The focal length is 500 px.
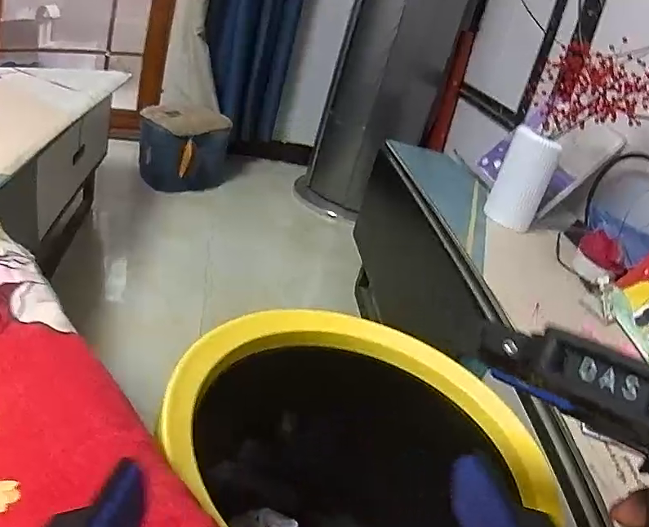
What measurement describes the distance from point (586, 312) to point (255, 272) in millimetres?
906

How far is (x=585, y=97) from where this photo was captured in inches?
32.67

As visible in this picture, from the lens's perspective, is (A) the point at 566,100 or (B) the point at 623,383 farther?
(A) the point at 566,100

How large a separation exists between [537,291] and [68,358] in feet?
2.292

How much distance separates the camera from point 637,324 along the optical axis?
0.708m

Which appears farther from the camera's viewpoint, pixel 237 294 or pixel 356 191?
pixel 356 191

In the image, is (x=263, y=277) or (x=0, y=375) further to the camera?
(x=263, y=277)

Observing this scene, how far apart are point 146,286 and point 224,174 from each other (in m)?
0.784

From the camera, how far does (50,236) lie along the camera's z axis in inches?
41.38

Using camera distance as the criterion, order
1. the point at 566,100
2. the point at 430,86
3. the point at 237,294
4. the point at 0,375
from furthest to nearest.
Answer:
the point at 430,86 → the point at 237,294 → the point at 566,100 → the point at 0,375

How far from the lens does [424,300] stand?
2.914 feet

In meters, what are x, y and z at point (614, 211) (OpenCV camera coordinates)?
(0.606, -0.129, 0.931)

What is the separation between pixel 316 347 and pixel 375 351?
49 millimetres

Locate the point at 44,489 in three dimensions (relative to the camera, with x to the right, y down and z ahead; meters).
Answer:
(-0.104, 0.081, 0.152)

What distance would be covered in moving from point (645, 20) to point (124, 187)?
1623mm

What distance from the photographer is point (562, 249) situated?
925mm

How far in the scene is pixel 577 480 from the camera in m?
0.447

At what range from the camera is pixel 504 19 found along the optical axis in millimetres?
1486

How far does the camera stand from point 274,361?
14.41 inches

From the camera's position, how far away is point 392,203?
1.115 metres

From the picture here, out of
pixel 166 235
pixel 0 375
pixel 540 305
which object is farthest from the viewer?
pixel 166 235

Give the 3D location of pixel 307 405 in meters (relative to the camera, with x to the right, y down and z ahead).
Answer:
(-0.014, 0.116, 0.402)

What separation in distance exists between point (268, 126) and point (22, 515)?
6.346 feet
